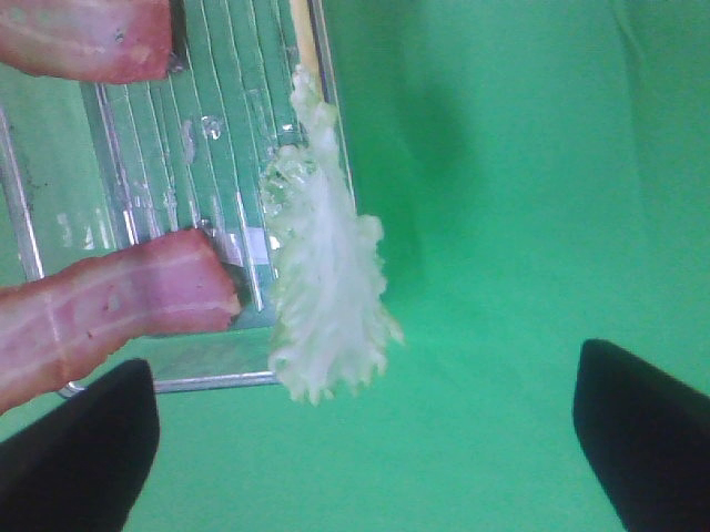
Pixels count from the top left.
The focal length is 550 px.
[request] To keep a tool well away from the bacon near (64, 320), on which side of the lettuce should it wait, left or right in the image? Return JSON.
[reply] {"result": "right"}
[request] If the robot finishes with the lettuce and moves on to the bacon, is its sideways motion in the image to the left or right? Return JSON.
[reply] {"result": "left"}
